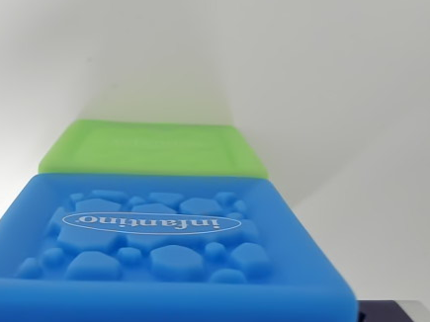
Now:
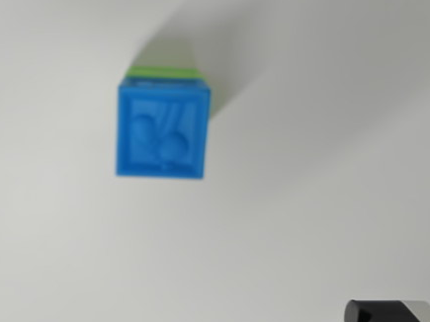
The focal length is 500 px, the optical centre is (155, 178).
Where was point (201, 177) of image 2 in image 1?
out of view
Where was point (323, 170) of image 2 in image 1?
out of view
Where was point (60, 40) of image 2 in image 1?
out of view
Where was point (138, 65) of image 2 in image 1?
[97, 117]
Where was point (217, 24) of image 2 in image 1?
[288, 19]
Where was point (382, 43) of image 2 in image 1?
out of view
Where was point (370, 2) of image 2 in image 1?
out of view
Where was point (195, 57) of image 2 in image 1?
[230, 99]
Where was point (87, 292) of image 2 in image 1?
out of view
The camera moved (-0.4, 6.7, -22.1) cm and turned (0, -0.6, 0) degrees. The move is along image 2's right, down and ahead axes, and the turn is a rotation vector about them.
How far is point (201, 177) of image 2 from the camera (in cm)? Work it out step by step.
Same point in image 1: out of view, so can't triangulate
Depth by eye ≈ 29.9 cm
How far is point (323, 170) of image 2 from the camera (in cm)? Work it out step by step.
Same point in image 1: out of view, so can't triangulate
Depth by eye ≈ 40.7 cm
